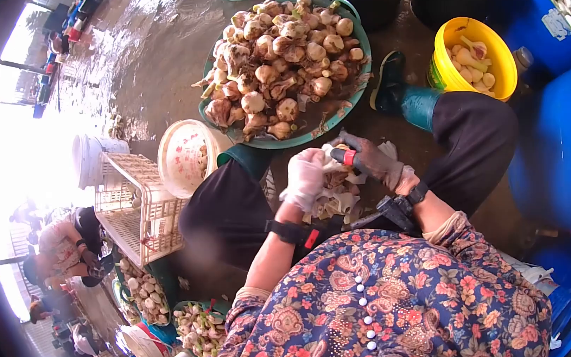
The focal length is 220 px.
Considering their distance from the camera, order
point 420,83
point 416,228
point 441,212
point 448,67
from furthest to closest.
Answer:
point 420,83 → point 448,67 → point 416,228 → point 441,212

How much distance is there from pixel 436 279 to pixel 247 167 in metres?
0.486

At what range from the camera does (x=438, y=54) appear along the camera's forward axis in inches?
15.06

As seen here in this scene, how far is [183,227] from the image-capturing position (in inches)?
17.30

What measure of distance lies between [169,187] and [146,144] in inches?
23.10

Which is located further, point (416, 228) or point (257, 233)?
point (257, 233)

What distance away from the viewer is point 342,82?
21.34 inches

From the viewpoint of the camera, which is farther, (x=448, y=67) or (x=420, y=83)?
(x=420, y=83)

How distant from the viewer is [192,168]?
0.815 metres

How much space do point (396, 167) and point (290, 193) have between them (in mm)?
188

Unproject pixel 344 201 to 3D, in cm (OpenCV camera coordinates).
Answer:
(18.7, 7.3, 66.9)

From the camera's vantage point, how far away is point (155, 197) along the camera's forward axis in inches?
27.47

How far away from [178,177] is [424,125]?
0.803 m

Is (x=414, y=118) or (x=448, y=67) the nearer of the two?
(x=448, y=67)

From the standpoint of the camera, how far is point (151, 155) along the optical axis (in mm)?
1034

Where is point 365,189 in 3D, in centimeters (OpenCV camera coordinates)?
(25.9, 3.6, 67.3)

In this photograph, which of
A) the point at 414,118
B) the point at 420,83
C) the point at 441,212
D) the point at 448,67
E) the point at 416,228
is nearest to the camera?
the point at 441,212

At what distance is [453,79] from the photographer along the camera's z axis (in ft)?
1.227

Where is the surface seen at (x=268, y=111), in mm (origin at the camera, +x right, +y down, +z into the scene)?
(-51, -190, 601)

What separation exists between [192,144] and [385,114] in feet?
2.346

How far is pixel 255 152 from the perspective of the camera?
24.90 inches

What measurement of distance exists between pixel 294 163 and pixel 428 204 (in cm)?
25.0

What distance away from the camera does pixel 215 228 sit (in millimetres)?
431
